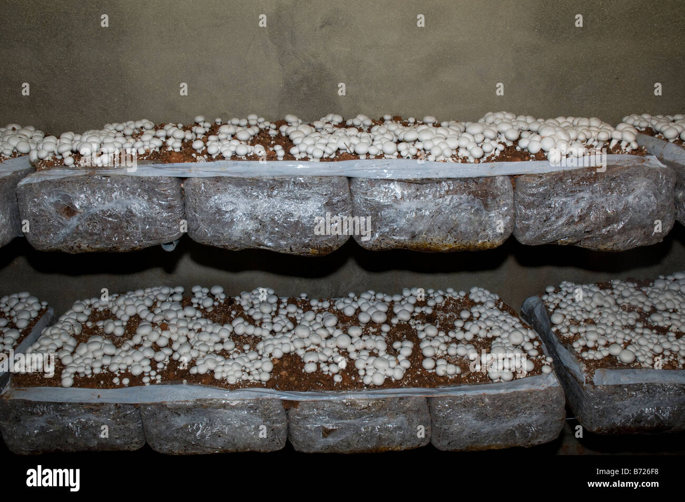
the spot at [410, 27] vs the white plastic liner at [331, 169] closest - the white plastic liner at [331, 169]
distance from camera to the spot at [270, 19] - 6 feet
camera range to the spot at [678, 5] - 6 feet
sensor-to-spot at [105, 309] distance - 7 feet
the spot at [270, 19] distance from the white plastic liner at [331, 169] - 2 feet
